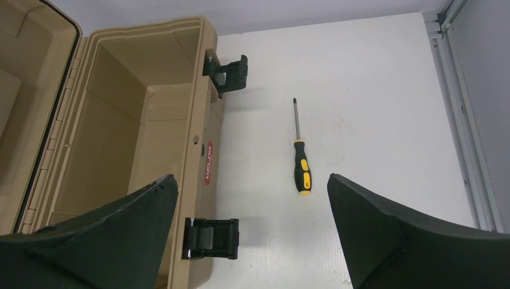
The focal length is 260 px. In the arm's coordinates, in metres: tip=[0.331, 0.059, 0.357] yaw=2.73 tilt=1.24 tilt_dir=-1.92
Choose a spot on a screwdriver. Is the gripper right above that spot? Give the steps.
Screwdriver: at (302, 170)
Where the gripper would land: (289, 221)
Error right in the image ≈ 0.029 m
Error up in the image ≈ 0.086 m
Image right, in the arm's axes = (cos(yaw), sin(yaw)) = (cos(2.73), sin(2.73)) = (-0.916, 0.400)
Image up, in the arm's axes = (-sin(yaw), cos(yaw)) = (-0.400, -0.916)
Move = error right * image right + error up * image up = 0.029 * (-0.916, 0.400) + 0.086 * (-0.400, -0.916) = (-0.061, -0.067) m
Goal = tip + move = (0.331, 0.059) + (-0.061, -0.067) = (0.270, -0.008) m
Distance to move = sqrt((-0.061)^2 + (-0.067)^2) = 0.091 m
Lined up (within 0.02 m)? 0.091 >= 0.02, so no
